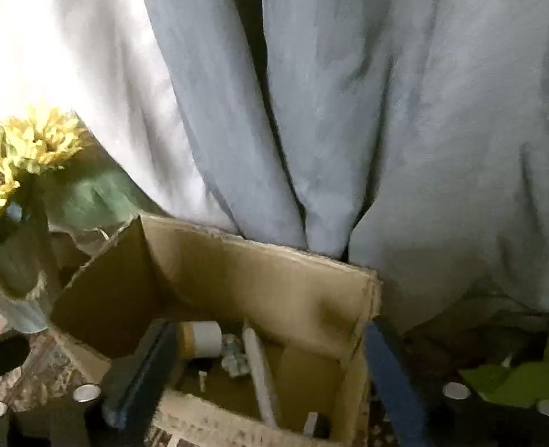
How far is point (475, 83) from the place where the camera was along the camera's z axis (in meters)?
0.14

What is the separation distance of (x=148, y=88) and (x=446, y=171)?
0.30m

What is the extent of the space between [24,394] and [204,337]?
9.32 inches

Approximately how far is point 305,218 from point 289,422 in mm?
196

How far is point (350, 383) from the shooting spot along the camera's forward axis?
24.5 cm

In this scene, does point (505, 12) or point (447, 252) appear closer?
point (505, 12)

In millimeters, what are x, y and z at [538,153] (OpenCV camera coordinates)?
(223, -60, 222)

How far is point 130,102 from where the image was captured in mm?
310

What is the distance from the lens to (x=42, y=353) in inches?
12.89

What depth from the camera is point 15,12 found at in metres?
0.25

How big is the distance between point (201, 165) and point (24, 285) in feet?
0.81

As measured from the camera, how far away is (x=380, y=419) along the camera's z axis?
0.30 m

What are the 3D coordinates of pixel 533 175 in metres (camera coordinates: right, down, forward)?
(0.224, -0.043, 0.233)

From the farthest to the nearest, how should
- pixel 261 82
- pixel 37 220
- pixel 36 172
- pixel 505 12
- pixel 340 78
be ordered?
pixel 37 220 > pixel 36 172 > pixel 261 82 > pixel 340 78 > pixel 505 12

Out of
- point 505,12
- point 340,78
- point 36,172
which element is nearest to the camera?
point 505,12

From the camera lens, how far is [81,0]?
0.770 ft

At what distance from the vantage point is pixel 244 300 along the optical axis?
1.096 ft

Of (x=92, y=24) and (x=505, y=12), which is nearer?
(x=505, y=12)

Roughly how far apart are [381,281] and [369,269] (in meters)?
0.02

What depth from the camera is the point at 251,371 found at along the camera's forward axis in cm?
30.5

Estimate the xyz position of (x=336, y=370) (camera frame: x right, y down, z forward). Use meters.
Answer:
(0.066, 0.154, 0.336)

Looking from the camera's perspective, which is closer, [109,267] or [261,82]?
[261,82]

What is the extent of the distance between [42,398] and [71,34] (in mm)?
380
